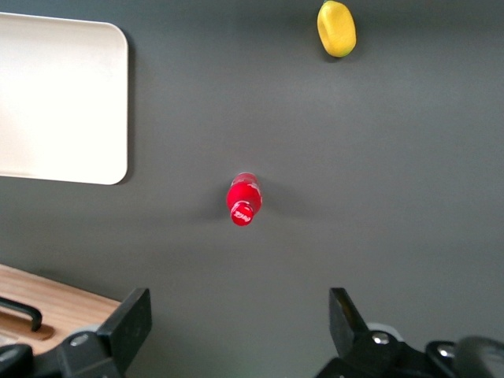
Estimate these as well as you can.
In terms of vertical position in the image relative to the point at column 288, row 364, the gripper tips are further up.
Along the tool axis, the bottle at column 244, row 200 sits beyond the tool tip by 22.4 centimeters.
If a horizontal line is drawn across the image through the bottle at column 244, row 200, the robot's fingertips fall below it.
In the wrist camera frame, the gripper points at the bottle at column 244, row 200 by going up.
